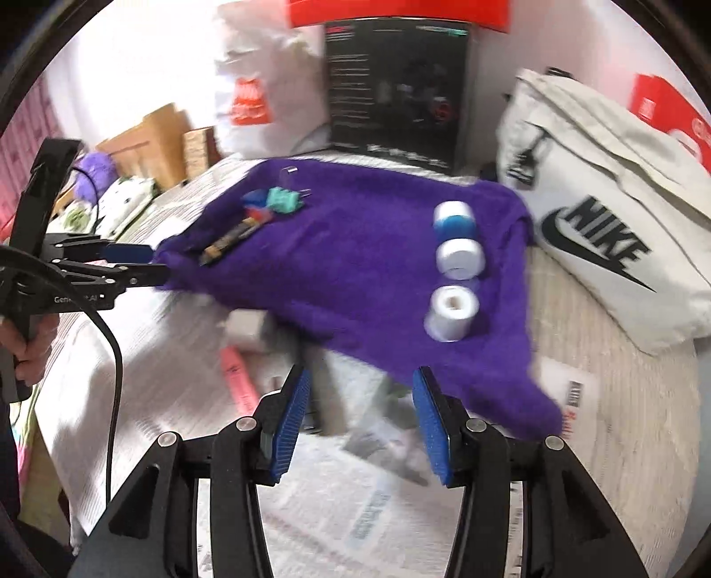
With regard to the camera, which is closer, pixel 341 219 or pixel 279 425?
pixel 279 425

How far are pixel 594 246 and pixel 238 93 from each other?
0.52 metres

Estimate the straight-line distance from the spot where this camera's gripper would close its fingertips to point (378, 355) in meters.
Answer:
0.05

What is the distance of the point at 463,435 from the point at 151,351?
26.0 centimetres

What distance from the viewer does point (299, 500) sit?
5.28 inches

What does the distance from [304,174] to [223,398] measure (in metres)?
0.28

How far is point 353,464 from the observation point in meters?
0.15

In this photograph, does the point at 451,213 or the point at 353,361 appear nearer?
the point at 353,361

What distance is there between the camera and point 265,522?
4.79 inches

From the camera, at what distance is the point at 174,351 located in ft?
0.66

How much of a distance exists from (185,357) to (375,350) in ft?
0.54

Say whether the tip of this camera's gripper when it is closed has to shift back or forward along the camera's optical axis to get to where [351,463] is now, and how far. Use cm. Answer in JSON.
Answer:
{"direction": "forward", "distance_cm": 2.2}

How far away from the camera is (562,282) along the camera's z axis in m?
0.23

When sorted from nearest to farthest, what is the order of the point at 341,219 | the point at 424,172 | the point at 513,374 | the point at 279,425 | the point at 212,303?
the point at 279,425 → the point at 513,374 → the point at 212,303 → the point at 341,219 → the point at 424,172

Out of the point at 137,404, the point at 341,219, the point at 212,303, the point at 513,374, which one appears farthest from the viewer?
the point at 341,219

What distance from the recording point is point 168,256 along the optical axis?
0.733ft

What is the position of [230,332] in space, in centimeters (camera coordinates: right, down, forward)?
(-9.6, 2.1, 18.3)

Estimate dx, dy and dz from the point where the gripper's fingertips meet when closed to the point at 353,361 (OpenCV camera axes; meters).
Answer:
(-0.007, 0.006, 0.066)

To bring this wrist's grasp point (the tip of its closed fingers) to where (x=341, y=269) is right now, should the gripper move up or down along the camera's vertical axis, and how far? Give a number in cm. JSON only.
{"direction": "up", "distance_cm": 6.6}

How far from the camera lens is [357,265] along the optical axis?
0.24 m

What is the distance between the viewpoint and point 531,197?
23.3 centimetres

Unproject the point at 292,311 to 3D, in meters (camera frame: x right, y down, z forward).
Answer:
(-0.047, 0.005, 0.180)

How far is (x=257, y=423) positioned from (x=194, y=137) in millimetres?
920

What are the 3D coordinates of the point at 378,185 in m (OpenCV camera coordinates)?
(0.020, -0.137, 0.300)

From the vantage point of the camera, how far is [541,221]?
234 millimetres

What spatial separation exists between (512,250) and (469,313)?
9.6 centimetres
